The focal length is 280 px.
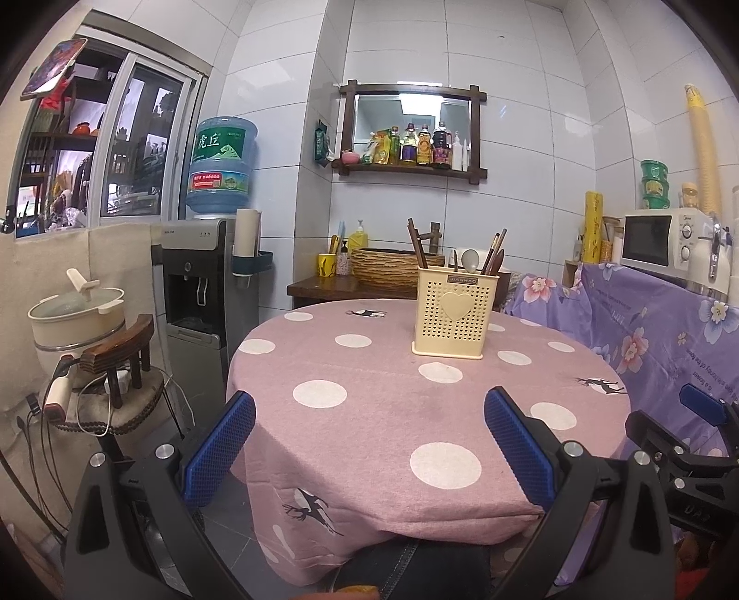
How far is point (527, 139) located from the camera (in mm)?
1141

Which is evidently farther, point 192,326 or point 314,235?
point 314,235

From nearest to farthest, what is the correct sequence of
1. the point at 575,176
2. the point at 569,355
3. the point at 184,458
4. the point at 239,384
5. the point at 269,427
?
the point at 184,458 < the point at 269,427 < the point at 239,384 < the point at 569,355 < the point at 575,176

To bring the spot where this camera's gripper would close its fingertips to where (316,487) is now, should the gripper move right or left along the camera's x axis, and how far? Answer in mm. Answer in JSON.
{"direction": "left", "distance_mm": 50}

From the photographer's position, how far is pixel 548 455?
0.061 metres

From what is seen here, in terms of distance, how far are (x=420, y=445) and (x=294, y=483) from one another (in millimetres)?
141

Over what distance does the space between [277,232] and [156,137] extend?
733 mm

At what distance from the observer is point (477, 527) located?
0.185m

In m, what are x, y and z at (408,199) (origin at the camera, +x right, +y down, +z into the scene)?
(0.195, -0.558, 1.355)

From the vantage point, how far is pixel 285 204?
1060 mm

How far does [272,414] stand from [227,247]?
772 mm

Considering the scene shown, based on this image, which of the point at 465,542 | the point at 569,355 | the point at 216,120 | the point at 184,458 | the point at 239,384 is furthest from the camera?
the point at 216,120

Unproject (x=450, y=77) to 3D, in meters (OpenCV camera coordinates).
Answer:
(0.441, -1.279, 1.125)

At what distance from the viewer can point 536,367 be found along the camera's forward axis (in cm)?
46.3

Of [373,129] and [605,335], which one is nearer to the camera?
[605,335]

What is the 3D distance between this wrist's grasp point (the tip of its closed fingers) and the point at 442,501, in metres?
0.158

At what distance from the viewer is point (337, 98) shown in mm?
1228

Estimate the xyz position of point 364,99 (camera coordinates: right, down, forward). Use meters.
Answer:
(-0.030, -1.162, 1.252)

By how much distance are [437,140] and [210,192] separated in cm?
102.7

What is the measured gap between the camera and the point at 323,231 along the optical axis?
1380 millimetres

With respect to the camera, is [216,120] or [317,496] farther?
[216,120]

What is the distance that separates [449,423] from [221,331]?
0.902 metres

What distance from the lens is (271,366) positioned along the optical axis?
1.396 feet

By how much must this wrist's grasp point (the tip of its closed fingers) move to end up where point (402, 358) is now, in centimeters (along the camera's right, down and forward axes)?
(5.8, 5.1, 36.3)

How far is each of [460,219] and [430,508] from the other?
1.361 m

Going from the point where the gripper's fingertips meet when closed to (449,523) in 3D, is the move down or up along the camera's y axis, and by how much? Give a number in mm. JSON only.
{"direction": "down", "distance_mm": 149}

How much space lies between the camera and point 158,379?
0.522 m
